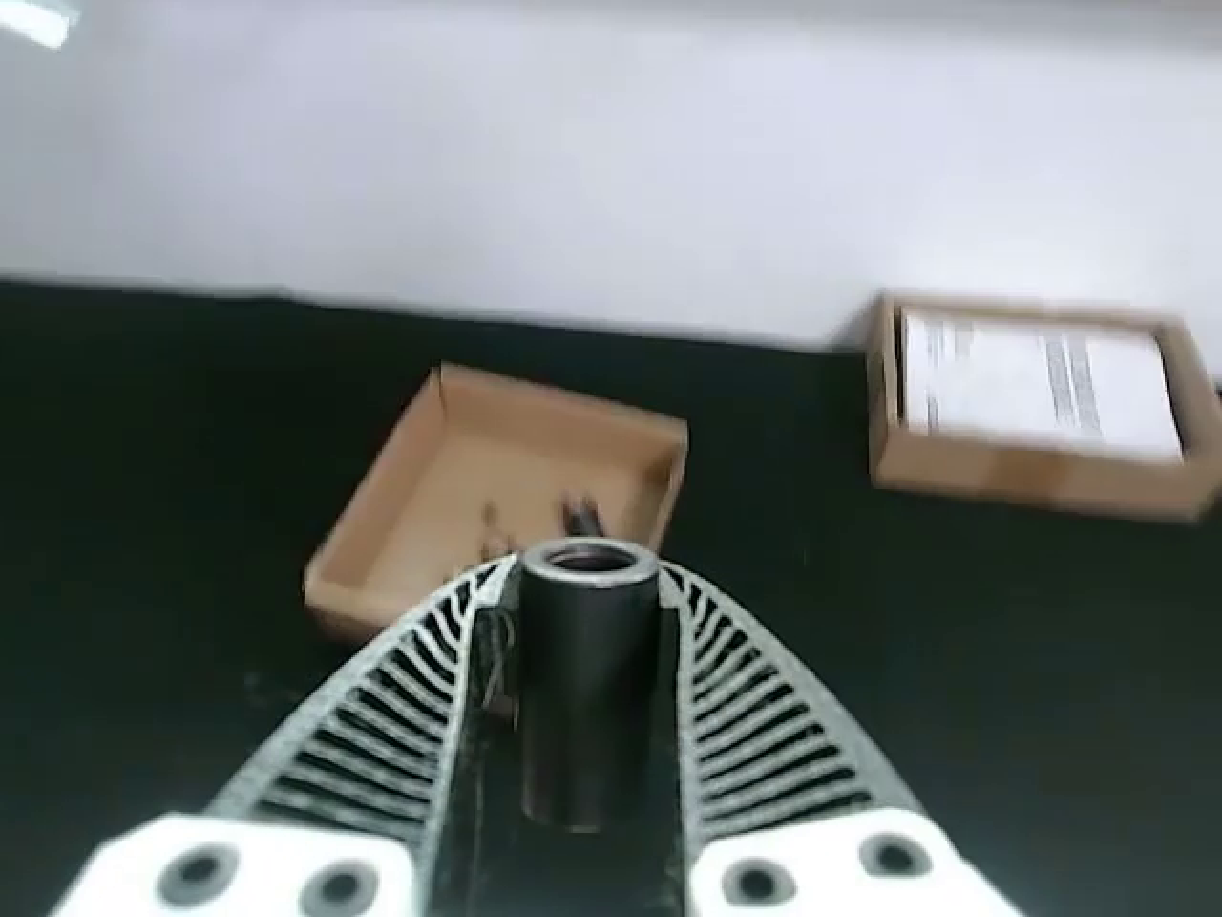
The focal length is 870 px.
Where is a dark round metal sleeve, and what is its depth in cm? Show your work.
Pixel: (587, 602)
Edge pixels: (586, 830), (590, 539)
Apparent span = sqrt((590 - 586)**2 + (830 - 539)**2) = 291 px
True span ~ 4.2 cm
Depth = focal length * true span / apparent span = 870 * 4.2 / 291 = 12.6 cm
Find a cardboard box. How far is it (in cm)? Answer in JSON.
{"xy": [940, 463], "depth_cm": 49.6}
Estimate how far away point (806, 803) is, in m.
0.087
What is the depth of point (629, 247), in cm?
56.0
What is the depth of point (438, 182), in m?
0.546
